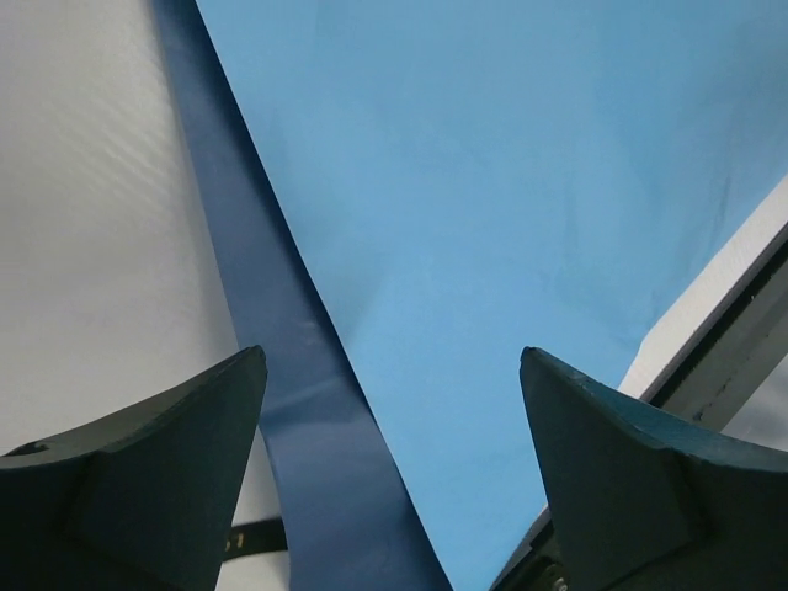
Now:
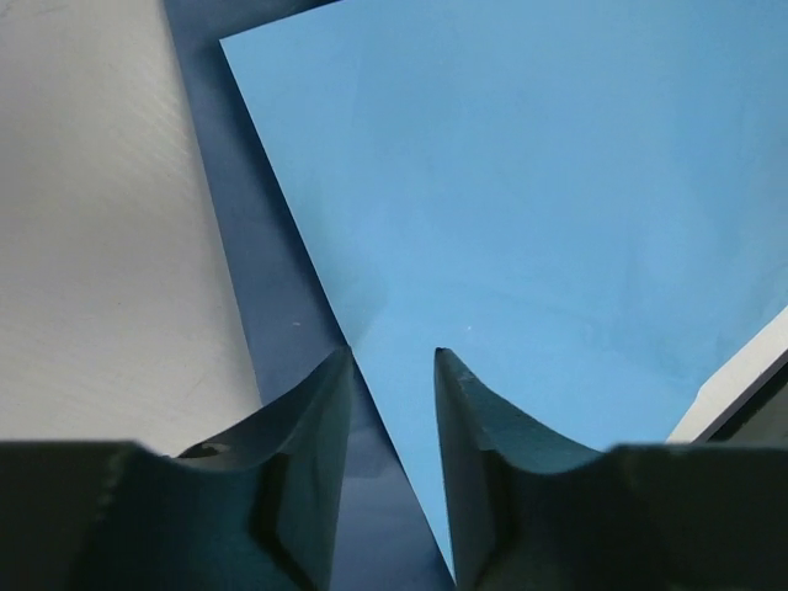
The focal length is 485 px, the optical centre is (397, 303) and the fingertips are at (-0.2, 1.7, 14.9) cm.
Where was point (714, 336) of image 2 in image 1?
[649, 291]
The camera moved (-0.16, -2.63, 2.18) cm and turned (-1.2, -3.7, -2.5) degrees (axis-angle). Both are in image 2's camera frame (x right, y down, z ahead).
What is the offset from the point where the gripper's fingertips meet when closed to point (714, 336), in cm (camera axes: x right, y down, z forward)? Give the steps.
Match in image 1: (649, 291)
Lens distortion: small
Corrected for the turn = (649, 291) rotated by (1.2, 3.7, 2.5) degrees = (691, 292)
Parallax in y = 292 − 336 = -44 px
Pixels from centre = 292 − 303 = -11 px
Depth = (focal length × move down − pixels from centre × move ahead) ÷ parallax = (485 × (-2.63) − (-11) × 2.18) ÷ (-44) = (-1275.55 − (-23.98)) ÷ (-44) = -1251.57 ÷ (-44) = 28.4 cm
Right of the camera ≈ 18.8 cm
Down from the camera ≈ 2.0 cm
From the fingertips = (right, down, depth) − fingertips = (18.8, 2.0, 28.4) − (-0.2, 1.7, 14.9) = (19.0, 0.3, 13.5) cm
Would closing now pinch that exact spot? no
